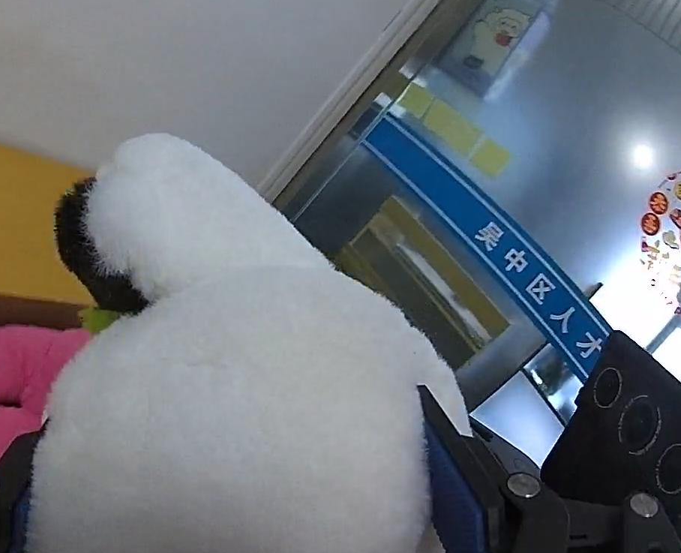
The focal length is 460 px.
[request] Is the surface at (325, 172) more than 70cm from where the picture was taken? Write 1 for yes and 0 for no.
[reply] 1
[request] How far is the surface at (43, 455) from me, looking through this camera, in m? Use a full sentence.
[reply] The depth of the surface at (43, 455) is 0.078m.
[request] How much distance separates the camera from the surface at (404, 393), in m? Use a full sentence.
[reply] From the lens, the surface at (404, 393) is about 0.106m away.
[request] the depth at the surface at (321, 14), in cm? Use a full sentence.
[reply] From where the picture was taken, the surface at (321, 14) is about 79.6cm away.
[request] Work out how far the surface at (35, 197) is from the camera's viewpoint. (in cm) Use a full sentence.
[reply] The surface at (35, 197) appears at a camera distance of 56.3cm.
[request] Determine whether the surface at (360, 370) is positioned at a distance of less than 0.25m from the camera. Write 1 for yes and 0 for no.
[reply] 1
